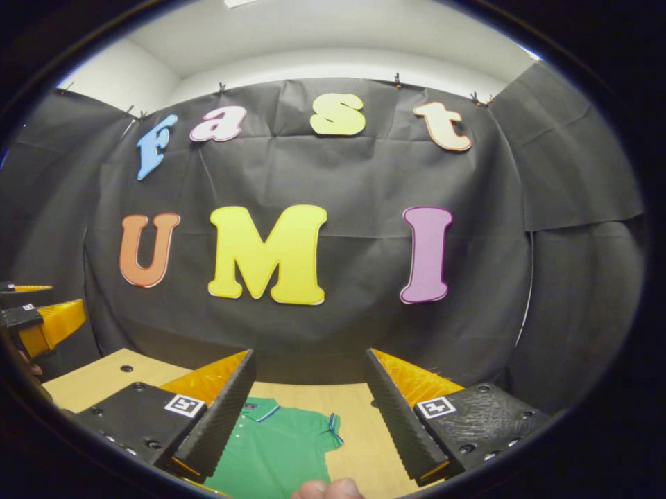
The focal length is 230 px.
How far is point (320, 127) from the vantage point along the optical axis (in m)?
0.713

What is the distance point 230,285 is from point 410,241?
0.532 metres

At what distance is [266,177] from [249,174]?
0.212ft

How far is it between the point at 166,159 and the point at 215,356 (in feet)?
2.897

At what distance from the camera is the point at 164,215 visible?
2.022 ft

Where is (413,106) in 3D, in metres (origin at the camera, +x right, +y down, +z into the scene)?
(0.376, -0.722, 0.748)

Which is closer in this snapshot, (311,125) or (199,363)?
(199,363)

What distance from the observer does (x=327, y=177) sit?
0.672 meters

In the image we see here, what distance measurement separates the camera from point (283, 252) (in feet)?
1.984

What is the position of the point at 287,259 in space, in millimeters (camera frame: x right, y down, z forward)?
(-124, 31, 602)

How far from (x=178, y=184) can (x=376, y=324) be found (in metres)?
0.869

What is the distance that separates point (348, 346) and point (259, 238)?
0.446m

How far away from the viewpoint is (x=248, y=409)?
423mm

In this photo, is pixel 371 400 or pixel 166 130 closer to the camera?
pixel 371 400

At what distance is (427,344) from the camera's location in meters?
0.620

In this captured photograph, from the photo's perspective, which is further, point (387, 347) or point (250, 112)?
point (250, 112)

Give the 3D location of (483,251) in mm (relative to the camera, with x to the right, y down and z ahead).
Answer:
(487, 2, 596)

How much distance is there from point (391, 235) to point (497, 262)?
389 millimetres

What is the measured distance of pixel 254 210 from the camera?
632 mm

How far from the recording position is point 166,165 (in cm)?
65.1

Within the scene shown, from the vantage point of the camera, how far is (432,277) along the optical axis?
1.915ft
